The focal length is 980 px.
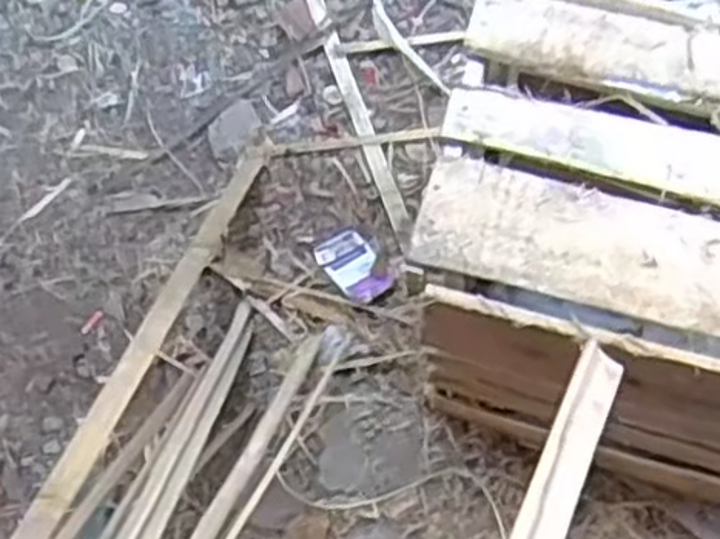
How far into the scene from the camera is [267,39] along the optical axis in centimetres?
138.8

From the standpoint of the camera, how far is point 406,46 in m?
1.363

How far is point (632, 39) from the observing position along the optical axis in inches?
34.29

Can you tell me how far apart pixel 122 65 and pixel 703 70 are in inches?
33.02

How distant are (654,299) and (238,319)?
1.961ft

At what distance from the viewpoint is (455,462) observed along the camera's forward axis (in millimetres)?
1141

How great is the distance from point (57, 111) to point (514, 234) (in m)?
0.808

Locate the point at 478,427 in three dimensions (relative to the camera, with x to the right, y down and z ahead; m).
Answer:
(0.141, 0.188, 1.164)

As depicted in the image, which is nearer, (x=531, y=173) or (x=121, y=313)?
(x=531, y=173)

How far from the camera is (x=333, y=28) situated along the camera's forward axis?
1381mm

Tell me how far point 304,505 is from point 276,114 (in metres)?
0.529

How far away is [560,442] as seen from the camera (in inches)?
22.49

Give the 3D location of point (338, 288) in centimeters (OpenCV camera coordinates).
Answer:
(-2.7, 2.4, 122.5)

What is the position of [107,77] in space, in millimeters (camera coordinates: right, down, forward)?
(-358, -272, 1385)

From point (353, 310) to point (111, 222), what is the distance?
35.1 centimetres

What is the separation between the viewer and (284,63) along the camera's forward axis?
1370mm

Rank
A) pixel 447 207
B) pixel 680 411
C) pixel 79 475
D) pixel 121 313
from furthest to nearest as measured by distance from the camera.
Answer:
pixel 121 313 > pixel 680 411 > pixel 447 207 > pixel 79 475

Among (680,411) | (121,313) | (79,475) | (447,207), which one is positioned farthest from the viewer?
(121,313)

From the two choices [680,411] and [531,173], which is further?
[680,411]

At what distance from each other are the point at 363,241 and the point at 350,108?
0.200 meters

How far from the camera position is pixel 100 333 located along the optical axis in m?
1.240

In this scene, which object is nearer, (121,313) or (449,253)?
(449,253)

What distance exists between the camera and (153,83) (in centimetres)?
137.5
